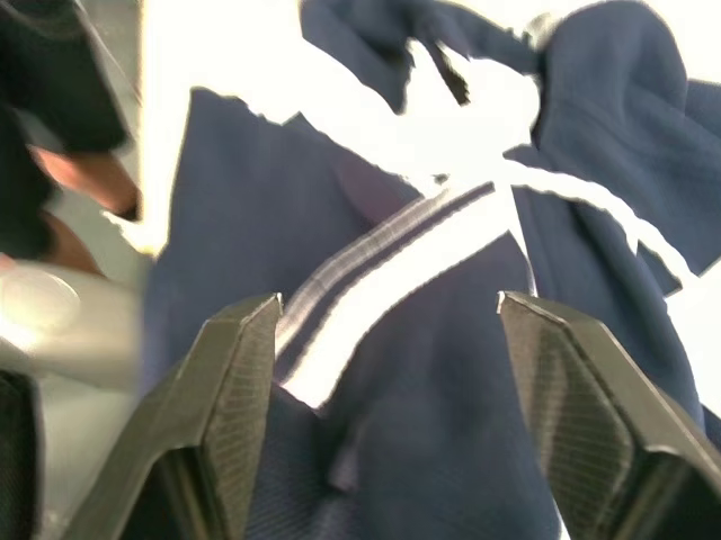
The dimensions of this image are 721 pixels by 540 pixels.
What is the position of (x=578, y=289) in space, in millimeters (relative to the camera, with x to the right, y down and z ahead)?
(73, 6, 146)

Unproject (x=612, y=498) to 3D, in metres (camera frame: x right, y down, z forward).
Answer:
(0.036, 0.032, 0.063)

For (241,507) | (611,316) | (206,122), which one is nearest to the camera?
(241,507)

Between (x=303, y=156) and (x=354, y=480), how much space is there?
0.13m

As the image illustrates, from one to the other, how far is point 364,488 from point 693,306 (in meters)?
0.12

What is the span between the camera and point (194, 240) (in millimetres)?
169

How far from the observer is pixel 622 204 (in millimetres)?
161

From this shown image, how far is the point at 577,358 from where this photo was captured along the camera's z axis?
69 millimetres

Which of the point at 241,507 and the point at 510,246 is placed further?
the point at 510,246

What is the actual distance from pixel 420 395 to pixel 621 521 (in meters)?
0.07

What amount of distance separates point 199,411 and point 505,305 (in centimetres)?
7.0

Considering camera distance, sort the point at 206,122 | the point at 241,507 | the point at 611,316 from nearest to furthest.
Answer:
the point at 241,507
the point at 611,316
the point at 206,122

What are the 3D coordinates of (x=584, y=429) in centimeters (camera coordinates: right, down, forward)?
(3.5, 2.5, 6.8)

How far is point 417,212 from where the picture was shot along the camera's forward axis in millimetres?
161

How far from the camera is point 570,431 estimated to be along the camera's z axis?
0.07 m

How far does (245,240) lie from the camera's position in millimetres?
170

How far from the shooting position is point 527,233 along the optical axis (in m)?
0.16

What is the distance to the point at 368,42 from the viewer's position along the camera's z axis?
21.9 centimetres

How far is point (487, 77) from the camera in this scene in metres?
0.19

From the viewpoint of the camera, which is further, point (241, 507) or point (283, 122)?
point (283, 122)

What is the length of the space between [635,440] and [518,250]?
0.10m

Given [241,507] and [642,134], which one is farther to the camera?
[642,134]
